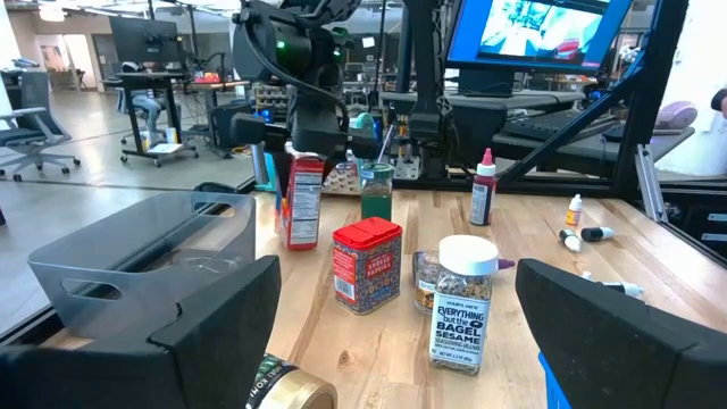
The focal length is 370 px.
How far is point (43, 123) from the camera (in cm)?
339.7
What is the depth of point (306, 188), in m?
0.490
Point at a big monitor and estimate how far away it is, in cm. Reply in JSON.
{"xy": [524, 35], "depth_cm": 105.9}
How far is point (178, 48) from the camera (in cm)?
345.3
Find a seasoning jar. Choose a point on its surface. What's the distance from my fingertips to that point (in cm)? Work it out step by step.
Where the fingertips would meet: pixel (400, 272), depth ≈ 11.0 cm
Seasoning jar: pixel (468, 253), depth ≈ 29.9 cm
Forward = object depth − fingertip depth = 29.9 − 11.0 = 18.9 cm
Right of the fingertips ≈ 7.3 cm
Down from the fingertips ≈ 1.8 cm
Straight-line distance = √(forward² + right² + down²) = √(18.9² + 7.3² + 1.8²) = 20.3 cm
